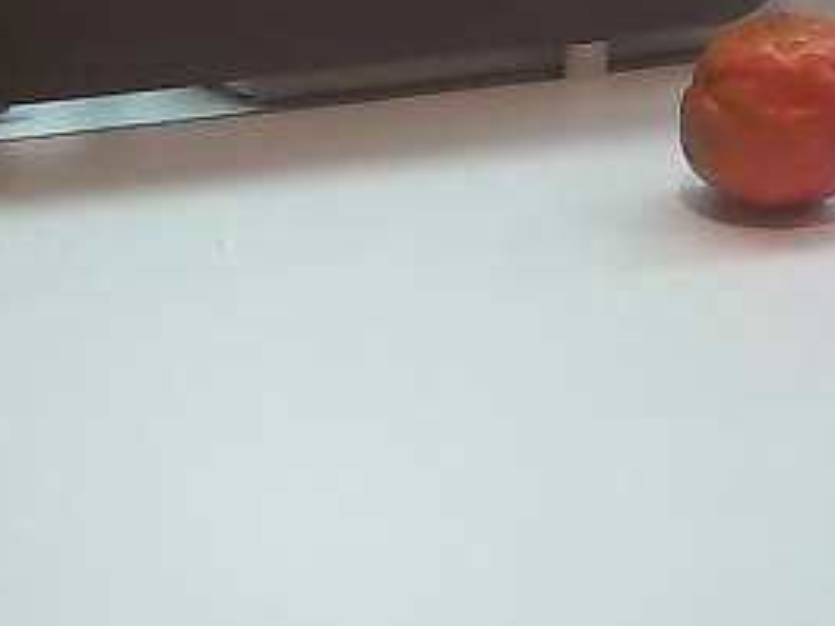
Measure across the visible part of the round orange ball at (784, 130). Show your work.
Actual size ≈ 7.5 cm
Edges: (784, 14), (784, 207)
Size in pixels = 207 - 14 = 193 px
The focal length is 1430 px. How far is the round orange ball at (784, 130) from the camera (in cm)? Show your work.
Depth = focal length · actual size / size in pixels = 1430 · 7.5 / 193 = 55.6 cm
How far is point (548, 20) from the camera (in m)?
0.744
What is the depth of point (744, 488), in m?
0.415
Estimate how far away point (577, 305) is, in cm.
53.2
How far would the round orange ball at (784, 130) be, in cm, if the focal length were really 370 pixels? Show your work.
Depth = focal length · actual size / size in pixels = 370 · 7.5 / 193 = 14.4 cm
